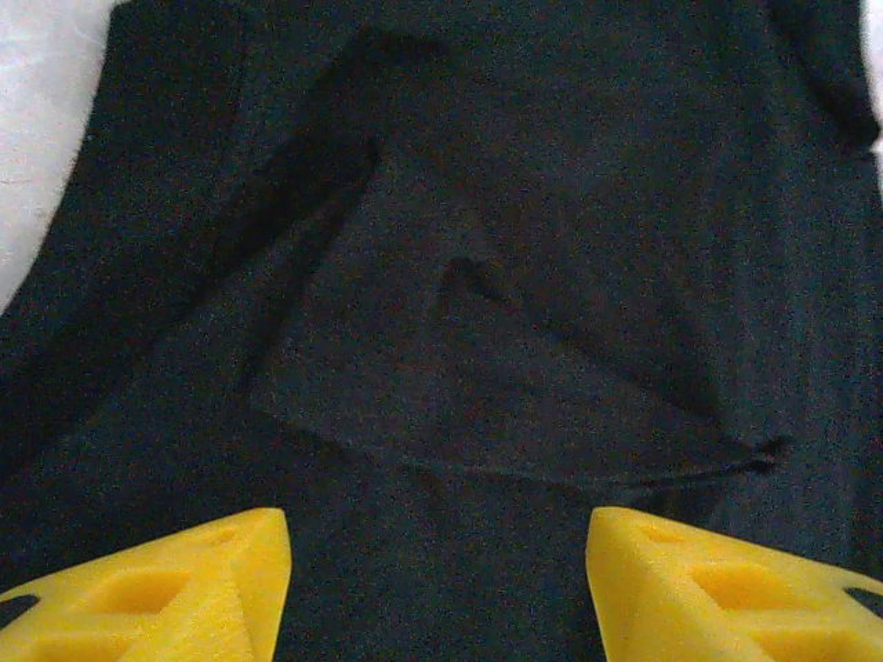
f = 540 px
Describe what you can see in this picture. Two yellow gripper fingers are held apart over a dark, rumpled piece of fabric, with a pale surface showing at the edges.
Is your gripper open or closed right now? It's open.
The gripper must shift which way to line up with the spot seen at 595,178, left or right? Right!
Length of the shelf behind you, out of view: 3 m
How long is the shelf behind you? 3 m
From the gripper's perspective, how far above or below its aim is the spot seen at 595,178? The spot seen at 595,178 is 4.1 cm up.
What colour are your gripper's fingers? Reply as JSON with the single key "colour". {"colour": "yellow"}
